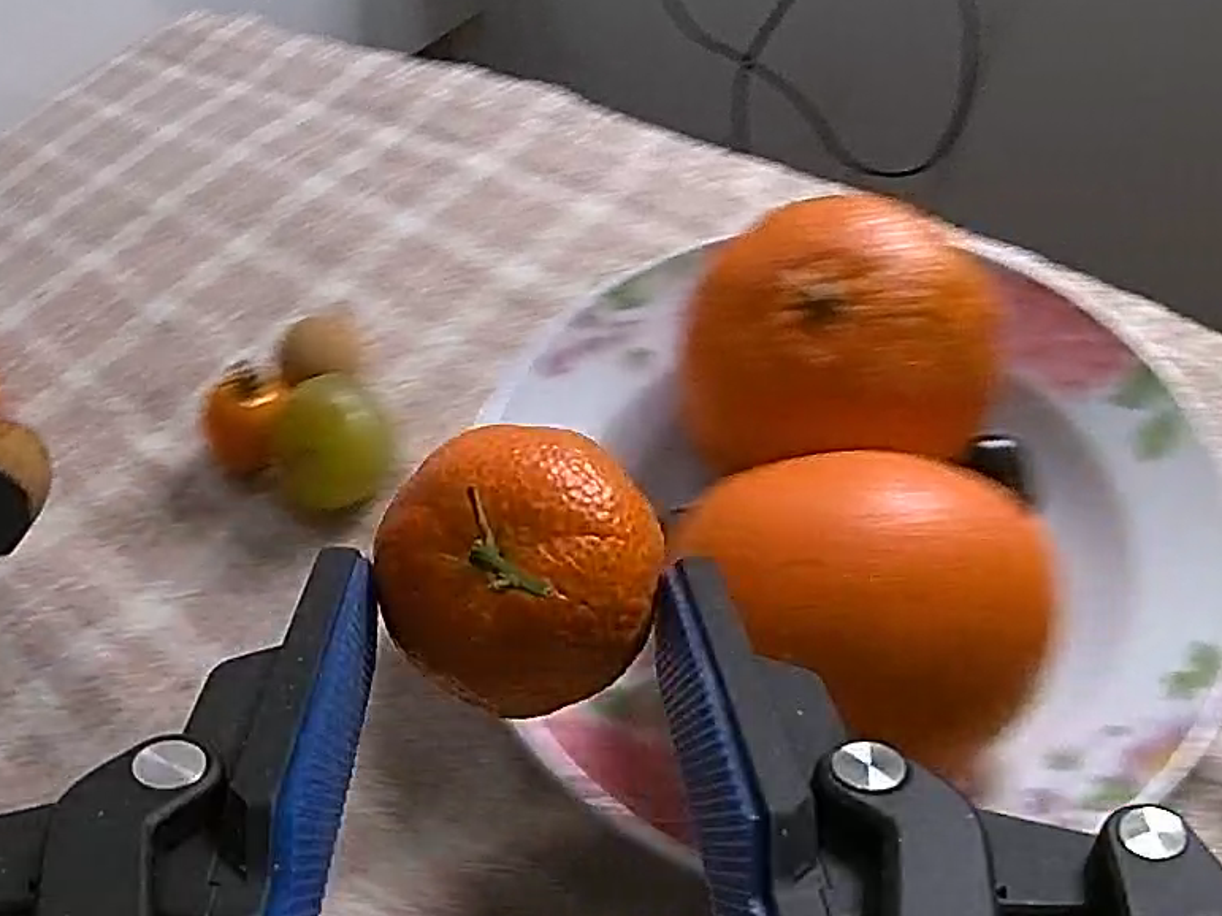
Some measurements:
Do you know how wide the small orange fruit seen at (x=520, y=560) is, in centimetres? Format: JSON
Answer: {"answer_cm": 3.5}
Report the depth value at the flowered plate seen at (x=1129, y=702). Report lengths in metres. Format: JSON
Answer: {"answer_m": 0.158}
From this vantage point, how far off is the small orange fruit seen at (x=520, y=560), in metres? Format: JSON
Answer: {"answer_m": 0.110}
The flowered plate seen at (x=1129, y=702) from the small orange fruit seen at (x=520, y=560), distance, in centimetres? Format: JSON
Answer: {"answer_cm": 14.2}
